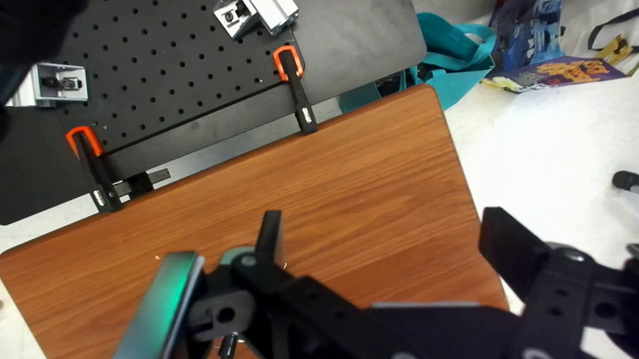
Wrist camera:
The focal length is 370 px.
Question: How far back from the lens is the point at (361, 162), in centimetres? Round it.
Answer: 46cm.

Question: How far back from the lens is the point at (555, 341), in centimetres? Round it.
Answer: 7cm.

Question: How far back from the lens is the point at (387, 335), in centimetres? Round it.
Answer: 8cm.

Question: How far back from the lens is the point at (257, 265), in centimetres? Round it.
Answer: 11cm.

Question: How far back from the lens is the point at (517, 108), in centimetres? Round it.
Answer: 121cm.

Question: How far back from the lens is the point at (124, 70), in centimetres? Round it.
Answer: 44cm.

